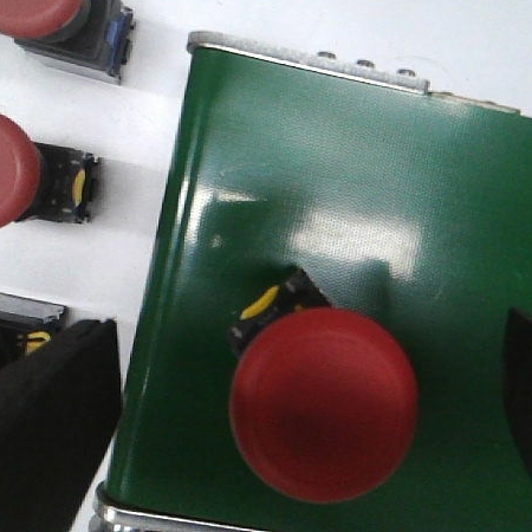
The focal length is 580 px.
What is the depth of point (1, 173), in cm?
17.8
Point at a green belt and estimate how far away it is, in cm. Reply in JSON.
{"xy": [500, 237], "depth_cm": 19.6}
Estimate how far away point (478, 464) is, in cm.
19.5
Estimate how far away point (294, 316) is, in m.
0.125
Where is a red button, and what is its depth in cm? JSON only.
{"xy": [323, 404], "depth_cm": 11.8}
